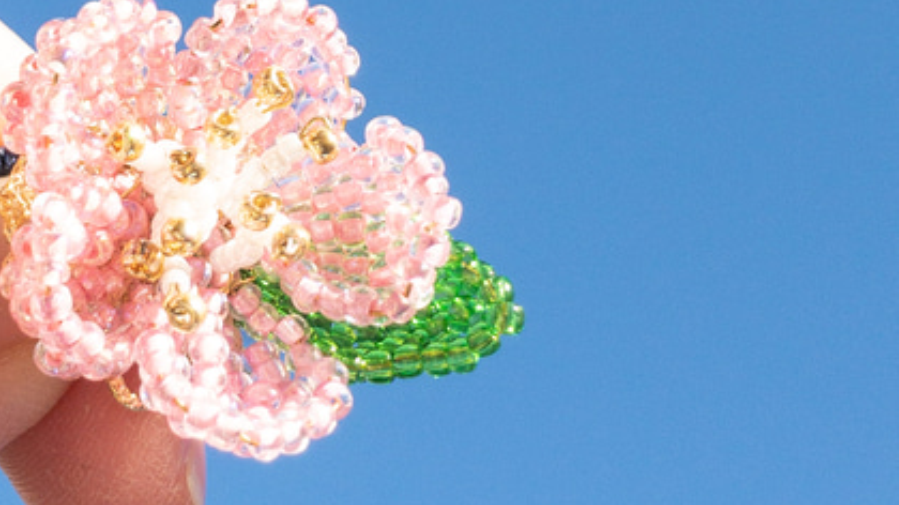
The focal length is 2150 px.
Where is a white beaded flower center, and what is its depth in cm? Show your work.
Location: (215, 202)
Edge pixels: (176, 324), (251, 99)
Span in the image = √((251 − 176)² + (324 − 99)²) = 237 px
Actual span ≈ 1.7 cm
Depth = focal length × actual span / span in the image = 2150 × 1.7 / 237 = 15.4 cm
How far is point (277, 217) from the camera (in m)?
0.16
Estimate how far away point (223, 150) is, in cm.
15.7
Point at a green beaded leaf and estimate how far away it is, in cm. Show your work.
Location: (422, 337)
Edge pixels: (272, 313), (523, 313)
Span in the image = 523 − 272 = 251 px
Actual span ≈ 1.9 cm
Depth = focal length × actual span / span in the image = 2150 × 1.9 / 251 = 16.3 cm
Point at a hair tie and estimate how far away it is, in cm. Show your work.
Location: (227, 219)
Edge pixels: (3, 103), (491, 354)
Span in the image = √((491 − 3)² + (354 − 103)²) = 549 px
Actual span ≈ 4.0 cm
Depth = focal length × actual span / span in the image = 2150 × 4.0 / 549 = 15.7 cm
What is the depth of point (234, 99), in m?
0.16
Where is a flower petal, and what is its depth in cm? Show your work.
Location: (242, 381)
Edge pixels: (138, 358), (349, 405)
Span in the image = √((349 − 138)² + (405 − 358)²) = 216 px
Actual span ≈ 1.6 cm
Depth = focal length × actual span / span in the image = 2150 × 1.6 / 216 = 15.9 cm
